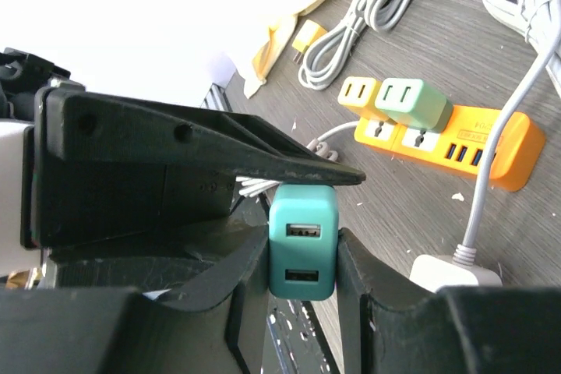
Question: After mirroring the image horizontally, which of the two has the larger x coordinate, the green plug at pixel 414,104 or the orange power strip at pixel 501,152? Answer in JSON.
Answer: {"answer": "the green plug"}

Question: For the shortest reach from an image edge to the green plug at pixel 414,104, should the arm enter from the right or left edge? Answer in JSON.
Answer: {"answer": "right"}

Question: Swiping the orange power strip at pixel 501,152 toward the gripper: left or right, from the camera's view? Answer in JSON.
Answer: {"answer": "left"}

